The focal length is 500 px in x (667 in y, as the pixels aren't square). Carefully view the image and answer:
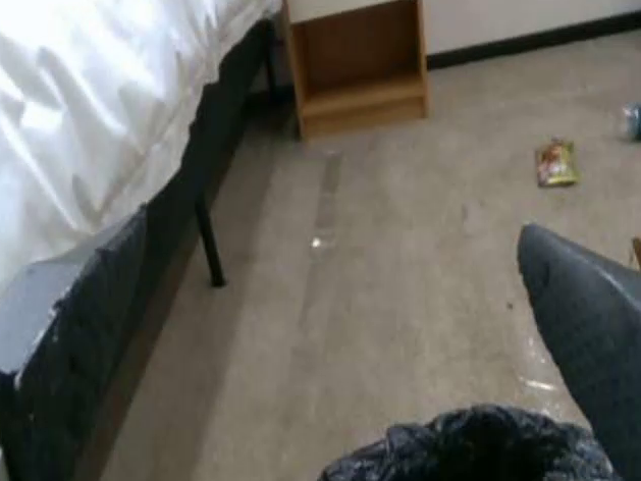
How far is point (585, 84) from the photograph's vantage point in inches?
58.97

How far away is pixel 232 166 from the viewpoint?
154.5 cm

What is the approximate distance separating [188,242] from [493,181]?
745mm

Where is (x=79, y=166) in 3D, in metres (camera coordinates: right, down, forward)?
(-0.216, -0.050, 0.432)

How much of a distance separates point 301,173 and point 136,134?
899 millimetres

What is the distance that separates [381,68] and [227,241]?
2.745ft

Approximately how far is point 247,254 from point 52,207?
752mm

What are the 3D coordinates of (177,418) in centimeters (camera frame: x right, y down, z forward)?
(-23.6, 21.9, 80.4)

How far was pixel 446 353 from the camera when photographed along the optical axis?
811mm

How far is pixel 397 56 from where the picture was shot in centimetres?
175.3

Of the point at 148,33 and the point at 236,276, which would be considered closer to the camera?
the point at 148,33

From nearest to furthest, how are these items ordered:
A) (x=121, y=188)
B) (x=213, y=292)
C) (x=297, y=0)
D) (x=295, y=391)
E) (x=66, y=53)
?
(x=66, y=53), (x=121, y=188), (x=295, y=391), (x=213, y=292), (x=297, y=0)

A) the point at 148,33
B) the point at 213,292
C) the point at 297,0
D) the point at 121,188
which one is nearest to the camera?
the point at 121,188

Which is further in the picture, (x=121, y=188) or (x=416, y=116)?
(x=416, y=116)

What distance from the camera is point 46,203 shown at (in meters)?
0.38

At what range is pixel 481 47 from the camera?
1824 millimetres

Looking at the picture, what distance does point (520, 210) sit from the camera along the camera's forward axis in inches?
42.22

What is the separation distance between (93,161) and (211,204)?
925 mm

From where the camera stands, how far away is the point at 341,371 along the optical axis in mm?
824

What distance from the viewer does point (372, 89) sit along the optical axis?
1627 mm

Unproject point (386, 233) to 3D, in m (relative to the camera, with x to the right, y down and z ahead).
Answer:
(0.142, -0.012, 1.099)

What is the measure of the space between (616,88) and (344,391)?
1.15 meters

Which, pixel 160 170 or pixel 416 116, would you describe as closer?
pixel 160 170
